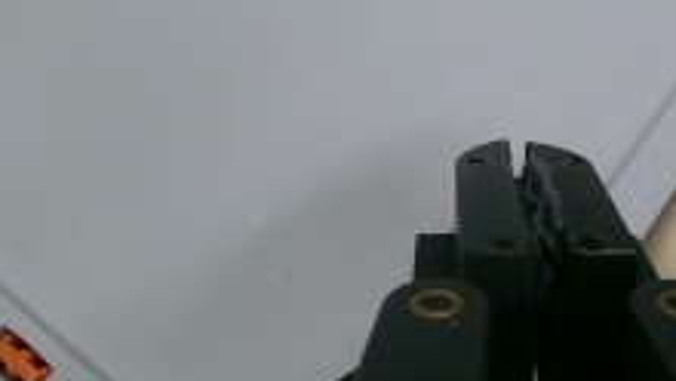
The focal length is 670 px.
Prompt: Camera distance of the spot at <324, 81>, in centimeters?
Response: about 12.0 cm

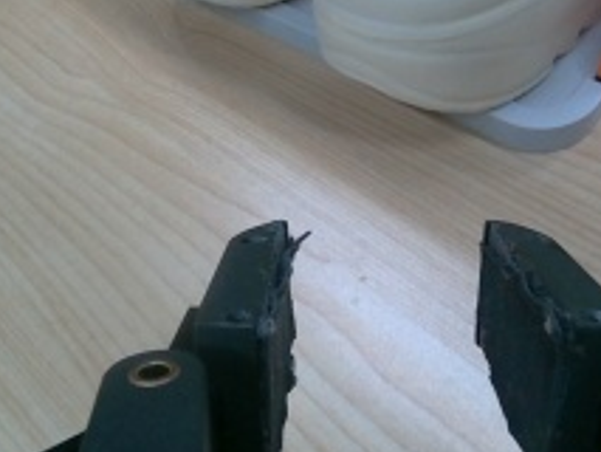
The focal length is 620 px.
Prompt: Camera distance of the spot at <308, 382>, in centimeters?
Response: about 18.5 cm

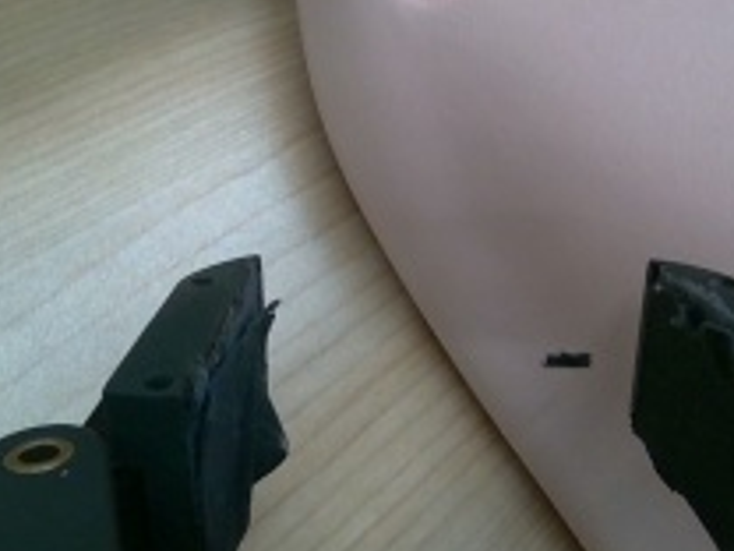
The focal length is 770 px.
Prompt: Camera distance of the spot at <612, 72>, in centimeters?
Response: about 12.2 cm

